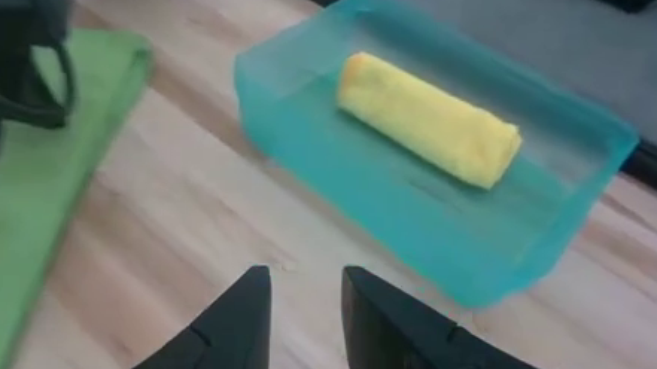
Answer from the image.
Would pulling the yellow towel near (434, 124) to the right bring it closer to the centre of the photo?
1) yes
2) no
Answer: 2
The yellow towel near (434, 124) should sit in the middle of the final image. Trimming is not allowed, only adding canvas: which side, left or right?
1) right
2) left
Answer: 1
